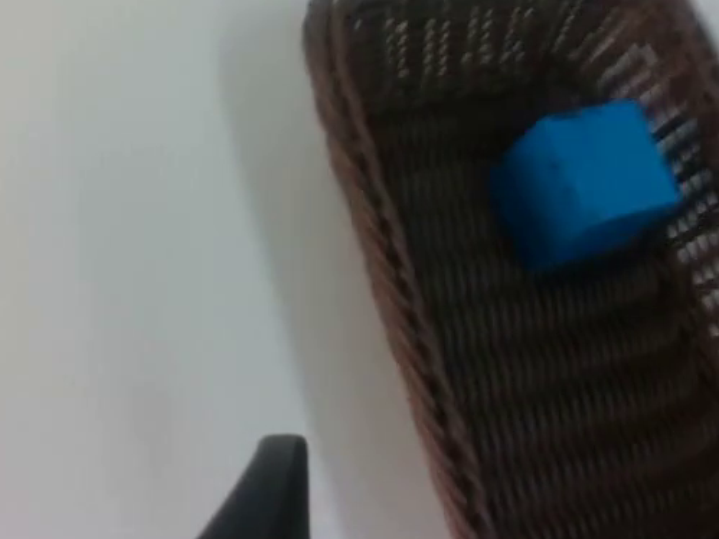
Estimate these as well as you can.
A gripper closing on the cube needs an opening of about 7cm.
